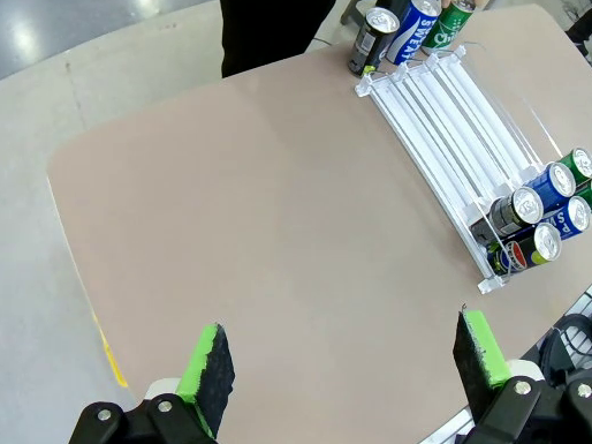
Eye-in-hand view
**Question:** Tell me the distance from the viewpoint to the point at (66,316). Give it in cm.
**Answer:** About 123.2 centimetres.

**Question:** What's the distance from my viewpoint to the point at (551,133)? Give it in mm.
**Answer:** About 713 millimetres.

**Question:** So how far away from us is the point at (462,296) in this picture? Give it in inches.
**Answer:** About 22.5 inches.

